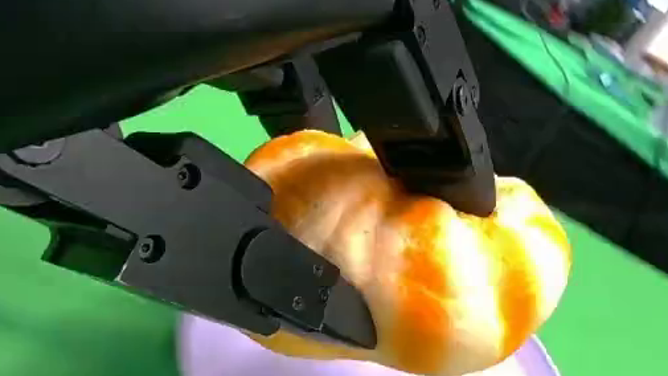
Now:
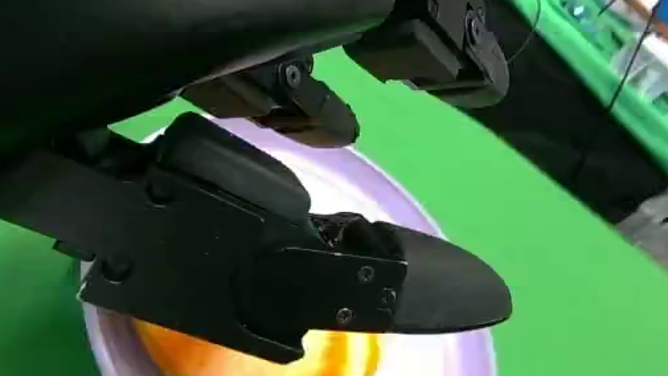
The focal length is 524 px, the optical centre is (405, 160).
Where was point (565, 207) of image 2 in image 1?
[628, 267]
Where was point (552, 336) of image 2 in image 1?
out of view
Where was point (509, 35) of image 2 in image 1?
[539, 110]
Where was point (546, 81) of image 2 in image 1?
[586, 149]
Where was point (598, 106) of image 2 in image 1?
[644, 167]
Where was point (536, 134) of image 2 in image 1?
[585, 203]
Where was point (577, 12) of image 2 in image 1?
[603, 79]
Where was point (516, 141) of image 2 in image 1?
[566, 212]
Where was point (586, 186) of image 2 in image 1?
[647, 249]
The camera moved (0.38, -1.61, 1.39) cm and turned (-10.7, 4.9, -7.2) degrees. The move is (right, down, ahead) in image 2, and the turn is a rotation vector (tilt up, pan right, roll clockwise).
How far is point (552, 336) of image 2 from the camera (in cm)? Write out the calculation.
Same point in image 1: out of view, so can't triangulate
Estimated depth: about 35.5 cm
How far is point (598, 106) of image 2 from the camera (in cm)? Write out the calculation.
Same point in image 1: (644, 167)
Lens distortion: small
Without the rotation = (644, 167) rotated by (10.7, -4.9, 7.2) degrees = (597, 97)
Shift in y = 97 - 106 = -9 px, too small to triangulate
Estimated depth: about 84.5 cm
